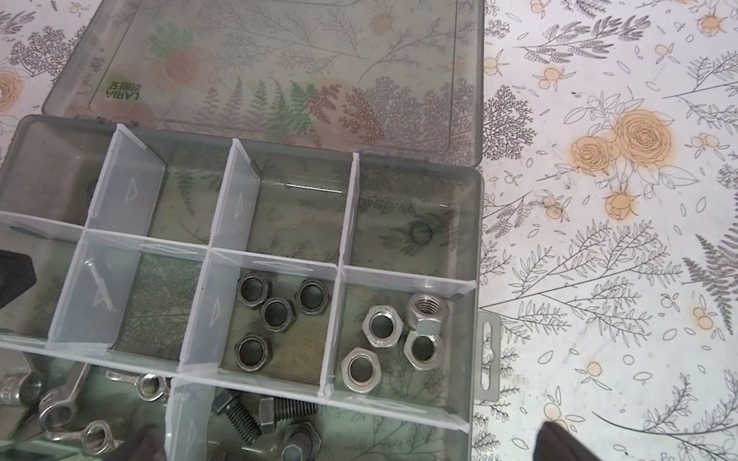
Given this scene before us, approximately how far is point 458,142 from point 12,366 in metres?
0.34

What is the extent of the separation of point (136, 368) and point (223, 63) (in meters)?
0.23

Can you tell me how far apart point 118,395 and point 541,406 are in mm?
267

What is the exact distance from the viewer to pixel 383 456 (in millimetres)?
230

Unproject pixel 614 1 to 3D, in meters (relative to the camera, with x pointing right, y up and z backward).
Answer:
(0.202, 0.176, -0.327)

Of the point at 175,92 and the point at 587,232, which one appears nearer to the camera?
the point at 587,232

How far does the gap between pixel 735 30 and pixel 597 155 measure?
0.529 ft

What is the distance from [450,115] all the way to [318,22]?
0.13 metres

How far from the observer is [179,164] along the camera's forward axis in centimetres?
27.3

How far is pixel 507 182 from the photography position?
28.1 centimetres

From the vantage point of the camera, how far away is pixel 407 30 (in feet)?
1.04

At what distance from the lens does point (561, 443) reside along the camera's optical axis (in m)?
0.09

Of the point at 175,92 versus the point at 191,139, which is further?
the point at 175,92

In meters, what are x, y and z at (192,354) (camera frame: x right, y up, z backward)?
(-0.094, -0.062, -0.197)

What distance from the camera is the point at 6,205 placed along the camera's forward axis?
227 mm

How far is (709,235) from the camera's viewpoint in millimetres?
271

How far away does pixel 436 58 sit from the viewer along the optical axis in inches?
12.16

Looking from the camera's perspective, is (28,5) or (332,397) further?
(28,5)

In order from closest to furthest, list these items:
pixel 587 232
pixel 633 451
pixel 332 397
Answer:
pixel 332 397
pixel 633 451
pixel 587 232

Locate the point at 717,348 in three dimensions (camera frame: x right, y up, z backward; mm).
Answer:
(219, -70, -251)

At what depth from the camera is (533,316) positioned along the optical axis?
255 mm

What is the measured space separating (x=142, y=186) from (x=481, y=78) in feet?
0.80

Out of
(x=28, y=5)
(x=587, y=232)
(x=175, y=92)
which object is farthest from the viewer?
(x=28, y=5)
